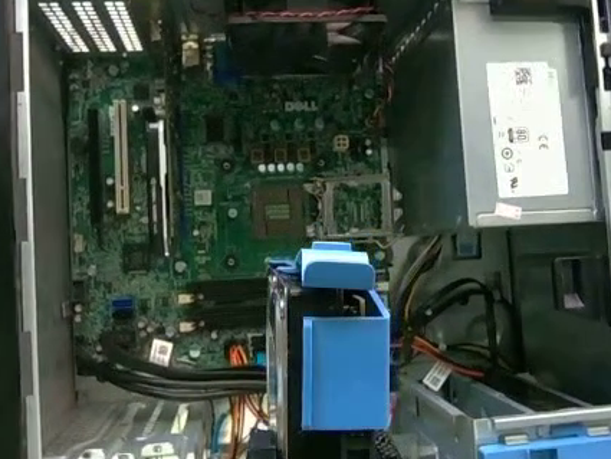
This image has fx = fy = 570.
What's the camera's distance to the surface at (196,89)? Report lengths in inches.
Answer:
17.5 in
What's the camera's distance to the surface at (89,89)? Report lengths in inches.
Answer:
17.1 in
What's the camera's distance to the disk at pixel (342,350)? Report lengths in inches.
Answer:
5.2 in
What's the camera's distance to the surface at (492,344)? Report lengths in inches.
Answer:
18.2 in
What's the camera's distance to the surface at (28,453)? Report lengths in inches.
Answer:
10.7 in
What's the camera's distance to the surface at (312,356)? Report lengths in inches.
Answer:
5.2 in
